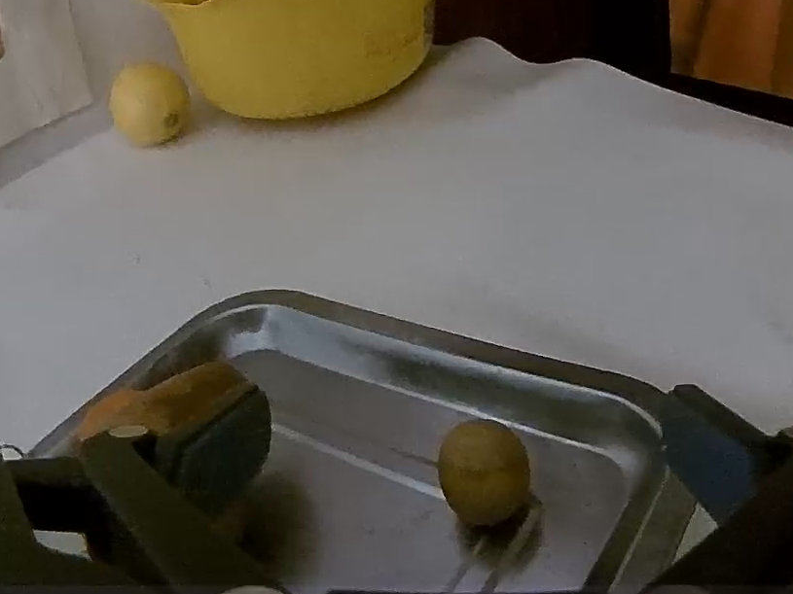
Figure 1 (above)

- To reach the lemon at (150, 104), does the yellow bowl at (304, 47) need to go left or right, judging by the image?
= left
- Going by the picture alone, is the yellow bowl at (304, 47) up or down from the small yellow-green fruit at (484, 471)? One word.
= up
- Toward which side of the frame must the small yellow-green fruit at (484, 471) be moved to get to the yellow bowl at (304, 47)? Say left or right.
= left
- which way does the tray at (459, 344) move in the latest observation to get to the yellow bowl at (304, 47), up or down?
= up
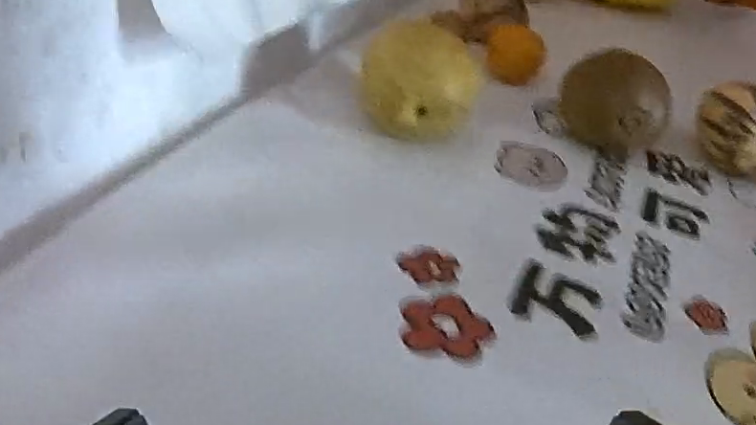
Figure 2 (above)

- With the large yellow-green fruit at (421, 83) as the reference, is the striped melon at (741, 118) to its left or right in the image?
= right
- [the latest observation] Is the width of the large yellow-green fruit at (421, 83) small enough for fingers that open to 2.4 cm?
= No
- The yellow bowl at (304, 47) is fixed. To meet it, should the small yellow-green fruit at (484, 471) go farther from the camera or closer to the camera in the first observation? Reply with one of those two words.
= farther
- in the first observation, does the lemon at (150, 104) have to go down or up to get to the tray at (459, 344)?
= down
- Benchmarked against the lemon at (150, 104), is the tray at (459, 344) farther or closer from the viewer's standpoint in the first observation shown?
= closer
